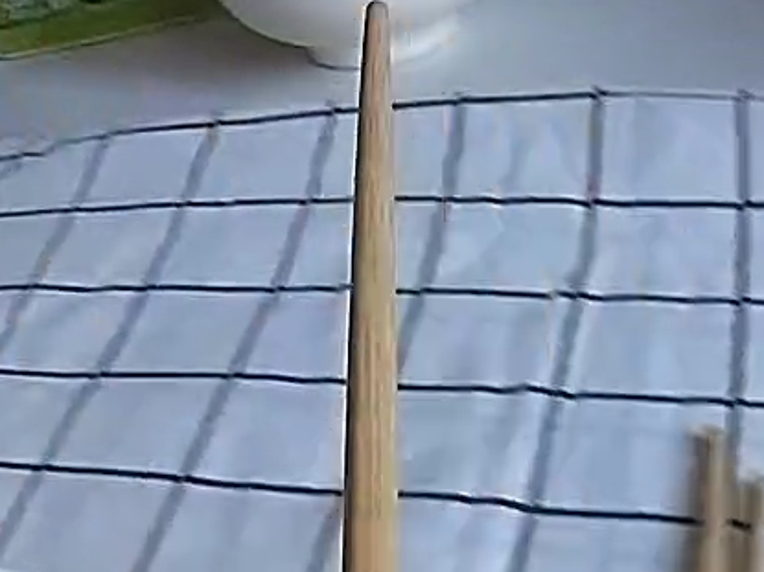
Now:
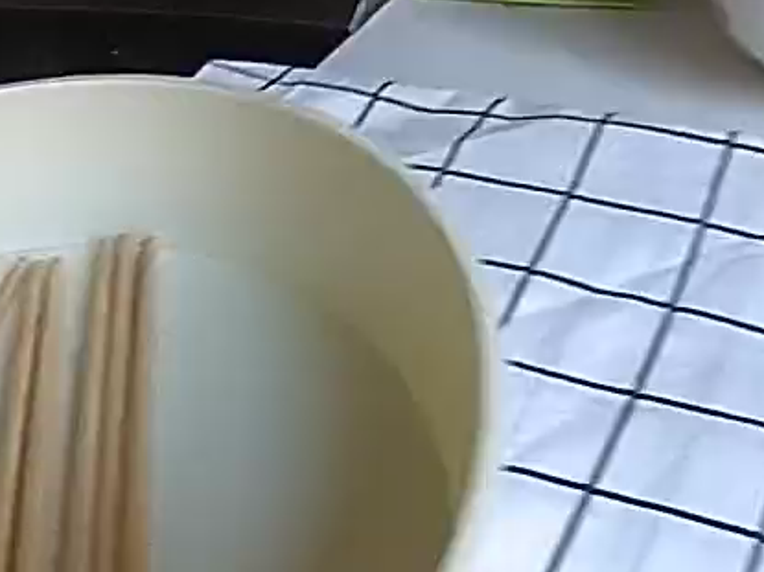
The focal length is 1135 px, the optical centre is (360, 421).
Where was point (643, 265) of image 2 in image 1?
[127, 256]
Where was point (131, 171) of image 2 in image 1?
out of view
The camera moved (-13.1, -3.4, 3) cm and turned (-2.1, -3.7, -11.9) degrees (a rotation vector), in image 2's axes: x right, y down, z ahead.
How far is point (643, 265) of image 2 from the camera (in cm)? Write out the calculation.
In image 1: (127, 256)
Lens distortion: too large to triangulate
Estimated depth ~ 35.3 cm
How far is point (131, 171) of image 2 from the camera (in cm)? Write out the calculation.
In image 1: out of view, so can't triangulate
Estimated depth ~ 33.6 cm
